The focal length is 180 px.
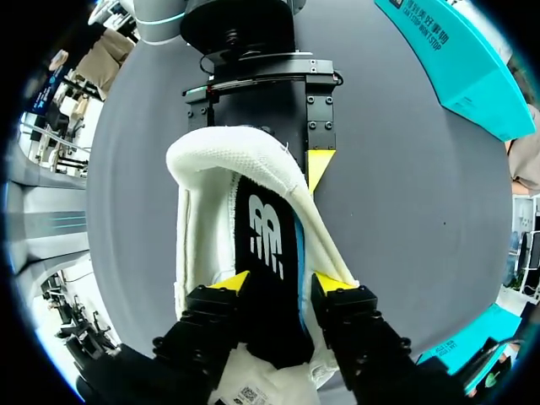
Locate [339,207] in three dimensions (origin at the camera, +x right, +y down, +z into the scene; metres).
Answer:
(0.053, 0.000, 0.162)

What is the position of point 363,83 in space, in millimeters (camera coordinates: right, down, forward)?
(95, -147, 157)

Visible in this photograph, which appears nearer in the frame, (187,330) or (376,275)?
(187,330)

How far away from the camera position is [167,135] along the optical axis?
0.172m

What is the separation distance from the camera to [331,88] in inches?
4.18

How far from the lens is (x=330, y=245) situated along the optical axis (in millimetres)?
91

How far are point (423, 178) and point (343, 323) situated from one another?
0.183m

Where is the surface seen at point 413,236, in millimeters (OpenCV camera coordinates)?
(145, 32, 157)

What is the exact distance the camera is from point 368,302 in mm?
69

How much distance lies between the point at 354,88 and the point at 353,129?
5.8 cm

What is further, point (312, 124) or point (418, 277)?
point (418, 277)

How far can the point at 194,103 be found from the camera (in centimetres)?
12.1

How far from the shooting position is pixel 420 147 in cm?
15.4

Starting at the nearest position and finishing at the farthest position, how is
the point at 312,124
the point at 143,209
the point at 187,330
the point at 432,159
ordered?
1. the point at 187,330
2. the point at 312,124
3. the point at 432,159
4. the point at 143,209

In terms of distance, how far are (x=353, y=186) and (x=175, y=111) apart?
0.752 feet

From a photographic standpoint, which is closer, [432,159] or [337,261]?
[337,261]

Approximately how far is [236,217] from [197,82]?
19.5 cm

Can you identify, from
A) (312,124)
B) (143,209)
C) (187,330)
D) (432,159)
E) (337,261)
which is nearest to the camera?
(187,330)

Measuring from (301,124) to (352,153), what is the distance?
0.058 metres

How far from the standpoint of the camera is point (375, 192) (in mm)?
159

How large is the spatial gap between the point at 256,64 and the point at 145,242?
233 mm

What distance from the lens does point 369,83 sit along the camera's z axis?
15.7cm

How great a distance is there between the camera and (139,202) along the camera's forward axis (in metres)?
0.176
